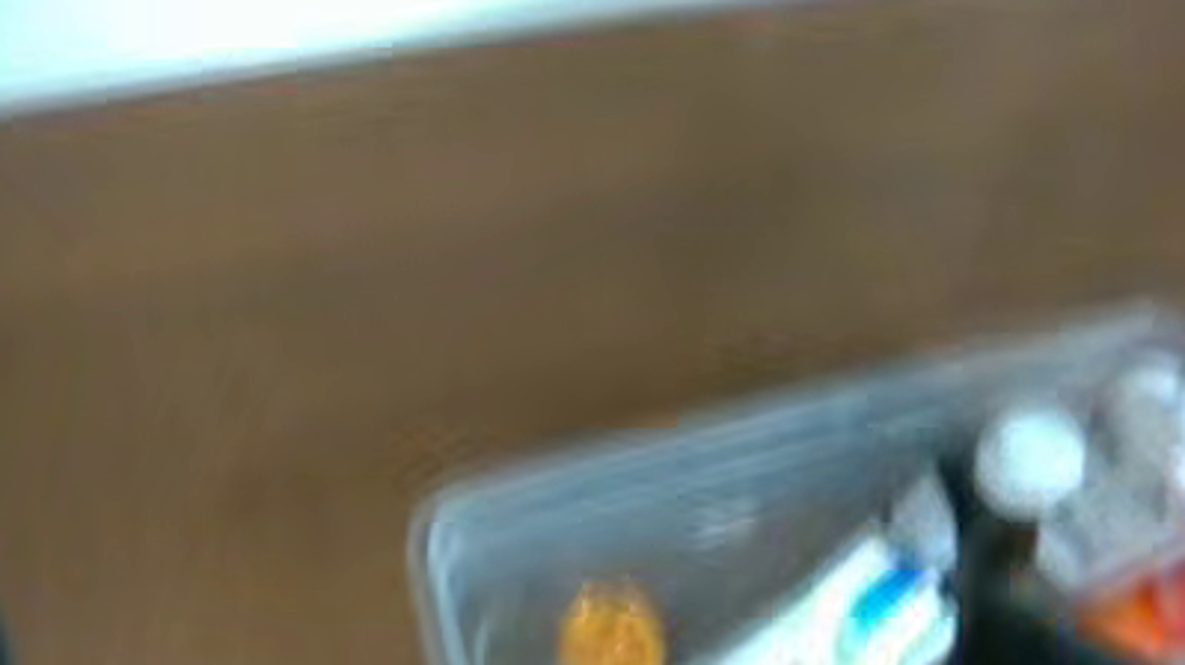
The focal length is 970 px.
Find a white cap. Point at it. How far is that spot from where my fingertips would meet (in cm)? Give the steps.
Where the fingertips would meet: at (480, 641), depth ~ 9.5 cm
White cap: at (1032, 449), depth ~ 32.9 cm
Ahead = object depth - fingertip depth = 32.9 - 9.5 = 23.4 cm
Right of the fingertips ~ 18.7 cm
Down from the fingertips ~ 1.8 cm
Straight-line distance = sqrt(ahead**2 + right**2 + down**2) = sqrt(23.4**2 + 18.7**2 + 1.8**2) = 30.0 cm
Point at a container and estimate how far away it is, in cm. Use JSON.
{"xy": [708, 506], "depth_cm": 40.3}
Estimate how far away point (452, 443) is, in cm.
45.7
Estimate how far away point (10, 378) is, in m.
0.475
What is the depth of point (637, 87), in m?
0.594
